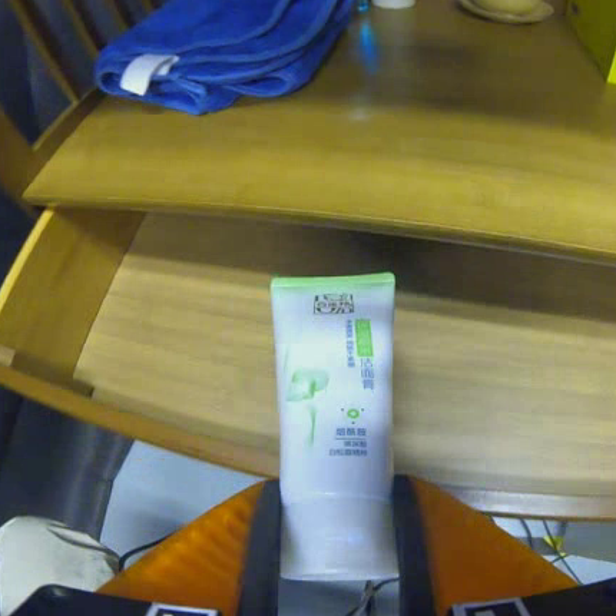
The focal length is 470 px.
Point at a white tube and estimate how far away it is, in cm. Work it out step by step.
Pixel: (341, 470)
Endpoints: (281, 427), (390, 426)
Span in pixels = √((390 − 281)² + (427 − 426)²) = 109 px
Physical span ≈ 3.3 cm
Distance = focal length × physical span / span in pixels = 470 × 3.3 / 109 = 14.2 cm
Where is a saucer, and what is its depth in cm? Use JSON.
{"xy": [513, 19], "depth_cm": 32.6}
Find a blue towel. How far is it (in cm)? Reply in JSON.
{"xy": [239, 37], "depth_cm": 26.0}
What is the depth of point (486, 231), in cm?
22.1
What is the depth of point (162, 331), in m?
0.367
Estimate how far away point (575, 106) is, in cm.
26.7
